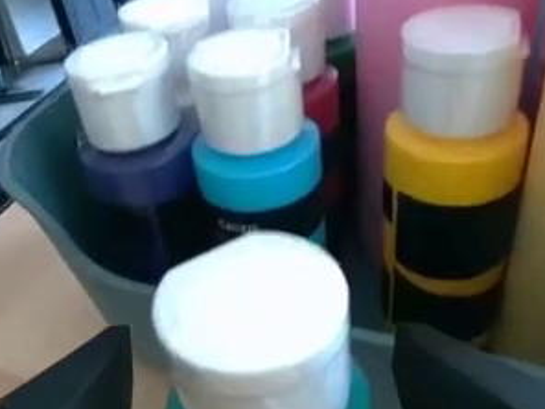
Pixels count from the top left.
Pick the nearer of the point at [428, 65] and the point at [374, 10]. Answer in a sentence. Of the point at [428, 65] and the point at [374, 10], the one in front from the camera's view is the point at [428, 65].
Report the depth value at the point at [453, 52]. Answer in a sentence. From where the picture was taken, the point at [453, 52] is about 5.4 inches away.
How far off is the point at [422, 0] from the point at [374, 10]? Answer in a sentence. The Euclidean distance from the point at [374, 10] to the point at [422, 0] measures 0.6 inches.
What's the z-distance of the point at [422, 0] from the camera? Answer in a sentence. The depth of the point at [422, 0] is 6.3 inches.
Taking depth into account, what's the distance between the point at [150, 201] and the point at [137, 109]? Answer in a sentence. The point at [150, 201] and the point at [137, 109] sit about 1.0 inches from each other.
